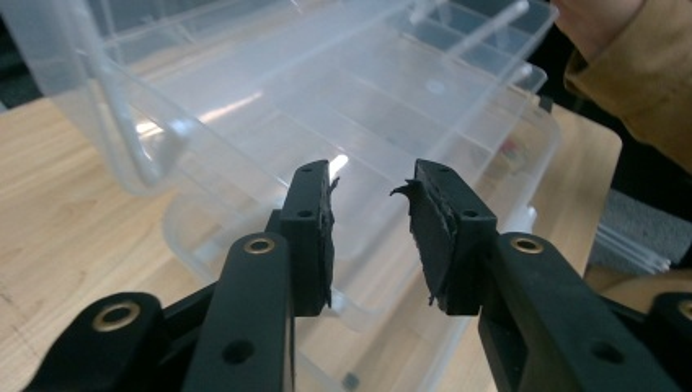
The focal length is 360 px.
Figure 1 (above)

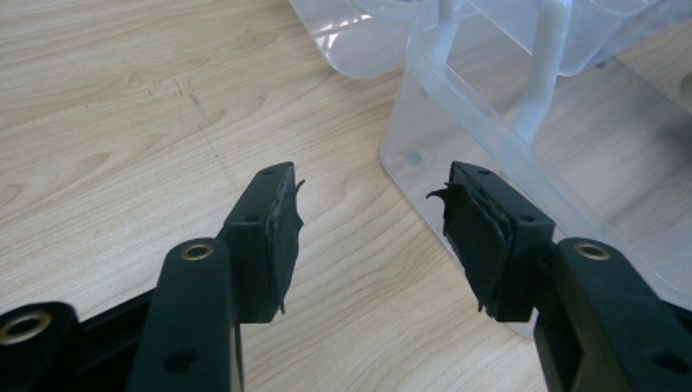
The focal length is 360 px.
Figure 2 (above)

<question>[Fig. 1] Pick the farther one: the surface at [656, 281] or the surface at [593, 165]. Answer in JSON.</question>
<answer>{"value": "surface at [593, 165]"}</answer>
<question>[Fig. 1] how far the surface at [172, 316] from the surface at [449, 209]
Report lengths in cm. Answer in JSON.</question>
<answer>{"value_cm": 6}</answer>
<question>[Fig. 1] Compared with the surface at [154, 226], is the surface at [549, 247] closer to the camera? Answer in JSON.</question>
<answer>{"value": true}</answer>
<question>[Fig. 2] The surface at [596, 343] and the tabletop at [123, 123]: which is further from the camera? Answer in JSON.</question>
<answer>{"value": "tabletop at [123, 123]"}</answer>
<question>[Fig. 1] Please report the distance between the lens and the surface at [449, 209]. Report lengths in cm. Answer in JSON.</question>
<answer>{"value_cm": 9}</answer>
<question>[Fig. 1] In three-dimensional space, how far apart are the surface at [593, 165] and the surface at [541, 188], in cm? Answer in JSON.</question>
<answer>{"value_cm": 10}</answer>
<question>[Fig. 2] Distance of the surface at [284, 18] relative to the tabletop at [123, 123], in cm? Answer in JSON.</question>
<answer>{"value_cm": 17}</answer>
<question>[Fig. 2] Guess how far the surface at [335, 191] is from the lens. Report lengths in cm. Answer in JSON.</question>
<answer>{"value_cm": 25}</answer>
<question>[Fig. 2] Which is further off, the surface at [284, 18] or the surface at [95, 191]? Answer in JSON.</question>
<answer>{"value": "surface at [284, 18]"}</answer>
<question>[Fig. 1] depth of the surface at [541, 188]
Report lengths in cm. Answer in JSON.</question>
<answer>{"value_cm": 42}</answer>
